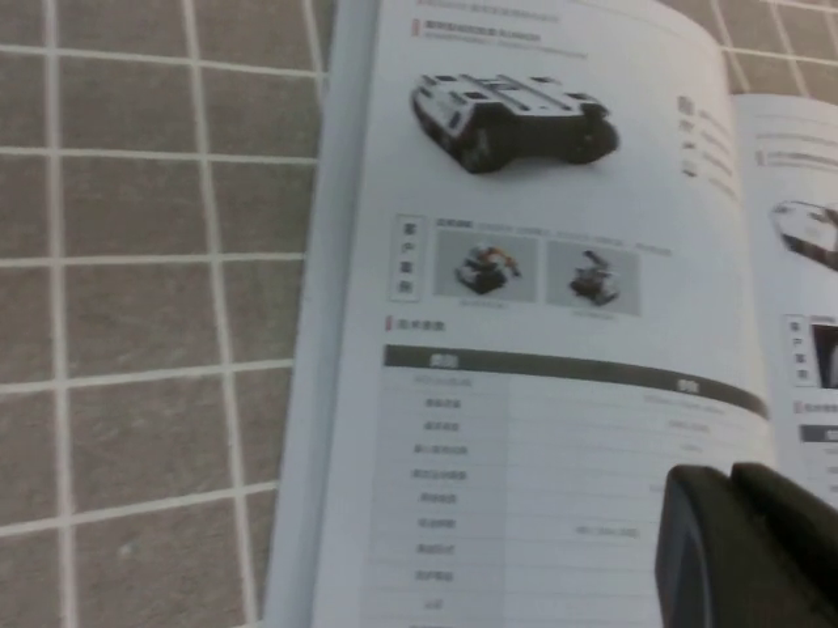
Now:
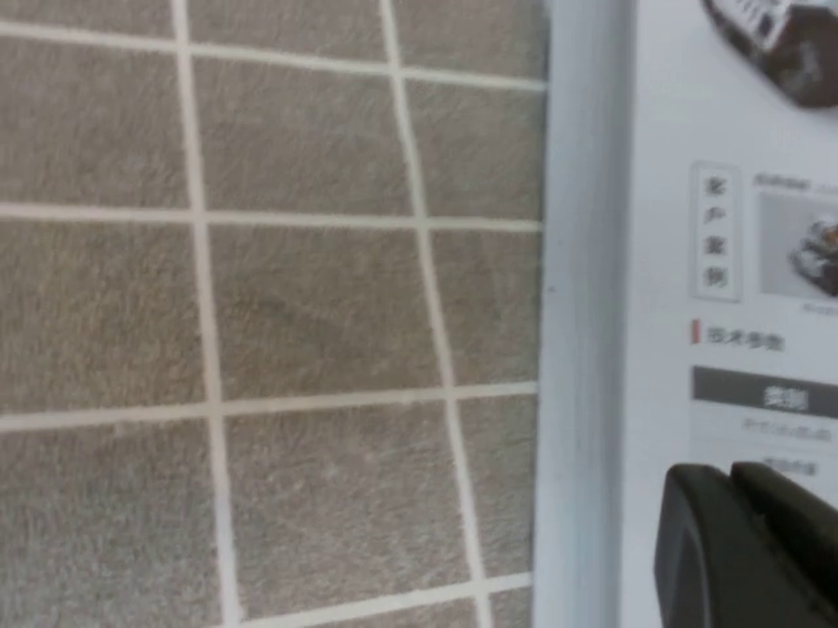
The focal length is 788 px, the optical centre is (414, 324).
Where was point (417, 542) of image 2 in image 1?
[196, 464]
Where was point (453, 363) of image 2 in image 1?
[232, 348]
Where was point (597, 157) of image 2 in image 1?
[351, 208]
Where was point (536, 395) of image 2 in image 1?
[291, 368]
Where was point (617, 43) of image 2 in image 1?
[368, 127]
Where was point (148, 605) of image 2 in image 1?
[14, 498]
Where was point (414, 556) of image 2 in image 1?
[194, 473]
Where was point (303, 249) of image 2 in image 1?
[126, 279]
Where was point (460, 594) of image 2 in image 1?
[224, 495]
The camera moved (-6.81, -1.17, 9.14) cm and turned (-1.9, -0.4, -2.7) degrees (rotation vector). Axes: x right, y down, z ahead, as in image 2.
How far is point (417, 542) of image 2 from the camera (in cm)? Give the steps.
Same point in image 1: (196, 464)
Lens distortion: small
Corrected for the turn = (196, 464) rotated by (1.9, 0.4, 2.7) degrees = (197, 427)
Disparity in x = 197 - 417 = -220 px
Pixels from centre = 197 - 414 = -217 px
Depth = (focal length · move right - pixels from centre · move ahead) / disparity = (788 · (-6.81) - (-217) · 9.14) / (-220) = (-5366.28 - (-1983.38)) / (-220) = -3382.9 / (-220) = 15.4 cm
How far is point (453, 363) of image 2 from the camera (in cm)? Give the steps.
Same point in image 1: (232, 348)
Lens distortion: small
Corrected for the turn = (232, 348) rotated by (1.9, 0.4, 2.7) degrees = (238, 313)
Disparity in x = 238 - 453 = -215 px
Pixels from centre = 238 - 414 = -176 px
Depth = (focal length · move right - pixels from centre · move ahead) / disparity = (788 · (-6.81) - (-176) · 9.14) / (-215) = (-5366.28 - (-1608.64)) / (-215) = -3757.64 / (-215) = 17.5 cm
